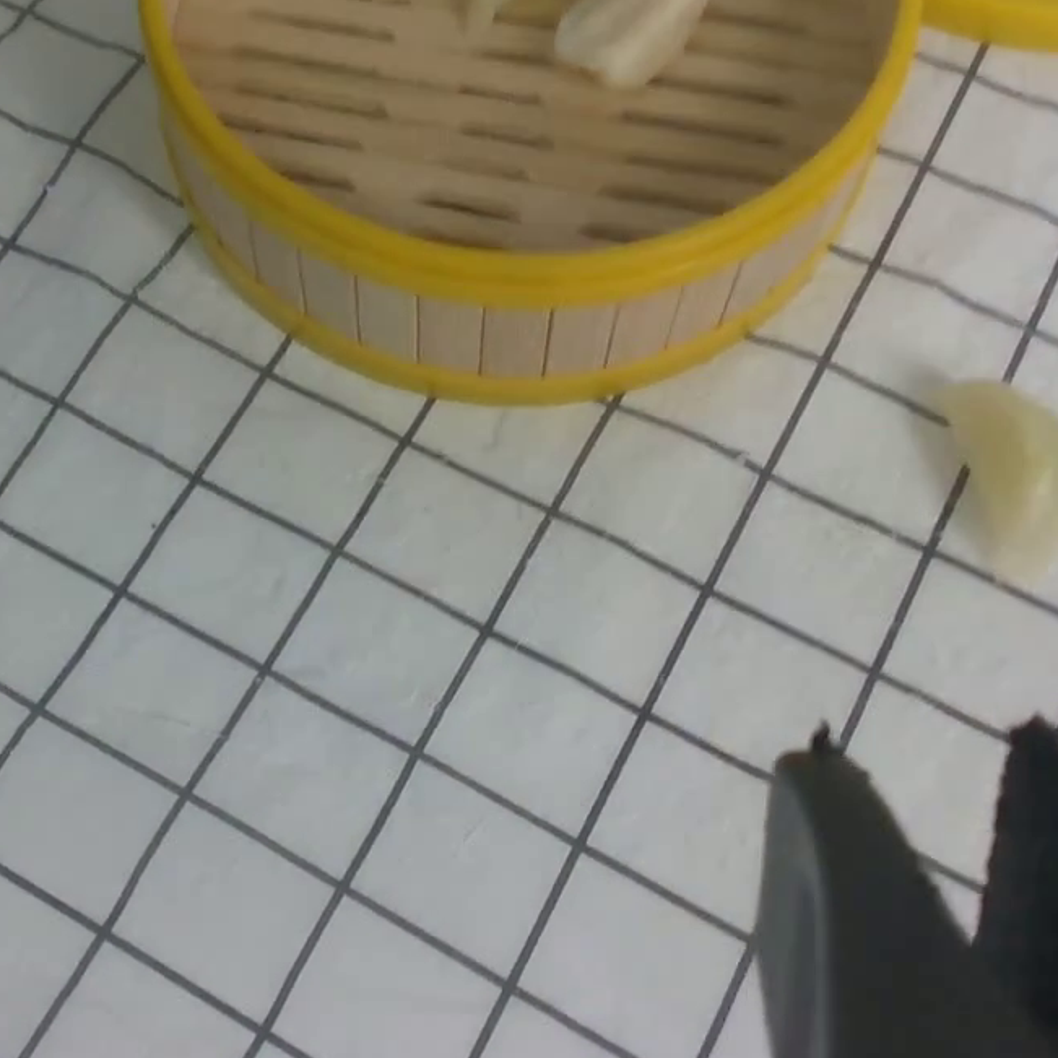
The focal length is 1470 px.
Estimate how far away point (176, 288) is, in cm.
46.1
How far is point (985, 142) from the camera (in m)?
0.47
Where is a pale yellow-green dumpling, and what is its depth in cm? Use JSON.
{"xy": [1016, 450], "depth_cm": 40.3}
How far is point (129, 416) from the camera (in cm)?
44.3
